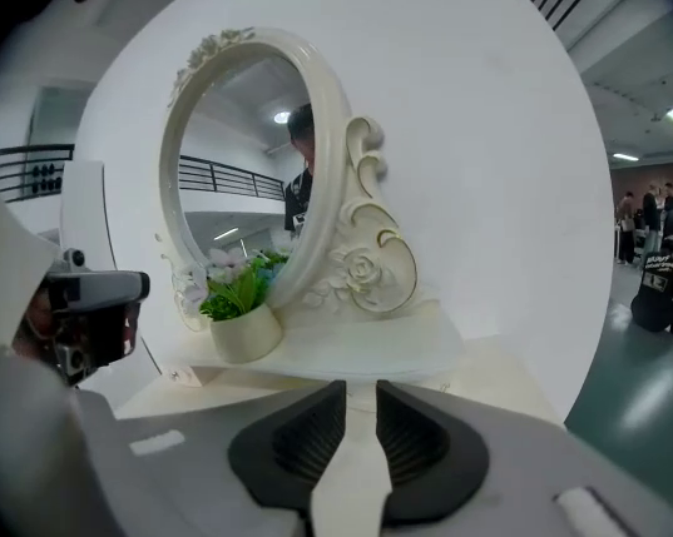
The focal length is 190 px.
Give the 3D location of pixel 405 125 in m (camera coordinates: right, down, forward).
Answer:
(0.097, -0.220, 0.242)

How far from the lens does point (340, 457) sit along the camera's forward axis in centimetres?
17.3

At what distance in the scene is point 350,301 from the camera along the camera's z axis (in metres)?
0.326

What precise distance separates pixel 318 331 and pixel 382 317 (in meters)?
0.122

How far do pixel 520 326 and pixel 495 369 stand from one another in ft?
0.358

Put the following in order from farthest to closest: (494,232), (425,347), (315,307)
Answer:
(315,307) > (494,232) > (425,347)

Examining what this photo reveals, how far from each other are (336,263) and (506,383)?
34.8cm

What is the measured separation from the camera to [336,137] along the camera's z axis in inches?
10.23

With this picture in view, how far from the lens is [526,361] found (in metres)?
0.257

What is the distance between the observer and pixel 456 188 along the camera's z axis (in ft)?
0.799

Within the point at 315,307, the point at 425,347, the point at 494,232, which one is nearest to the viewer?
the point at 425,347

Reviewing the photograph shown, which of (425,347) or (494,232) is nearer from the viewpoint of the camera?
(425,347)

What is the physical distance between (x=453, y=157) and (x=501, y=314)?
11.19 inches

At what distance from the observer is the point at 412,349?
0.215 metres

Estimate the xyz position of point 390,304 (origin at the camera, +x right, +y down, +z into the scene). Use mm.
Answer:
(90, 60, 303)

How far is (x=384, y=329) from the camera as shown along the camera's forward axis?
28.6cm

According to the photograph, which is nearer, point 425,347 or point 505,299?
point 425,347

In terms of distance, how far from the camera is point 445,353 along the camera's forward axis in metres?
0.186

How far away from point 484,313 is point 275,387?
17.14 inches

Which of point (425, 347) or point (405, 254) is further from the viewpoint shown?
point (405, 254)

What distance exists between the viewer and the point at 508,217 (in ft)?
0.752

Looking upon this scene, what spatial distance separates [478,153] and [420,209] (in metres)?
0.134

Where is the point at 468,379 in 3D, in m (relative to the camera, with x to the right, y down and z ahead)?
(0.209, 0.178, 0.229)
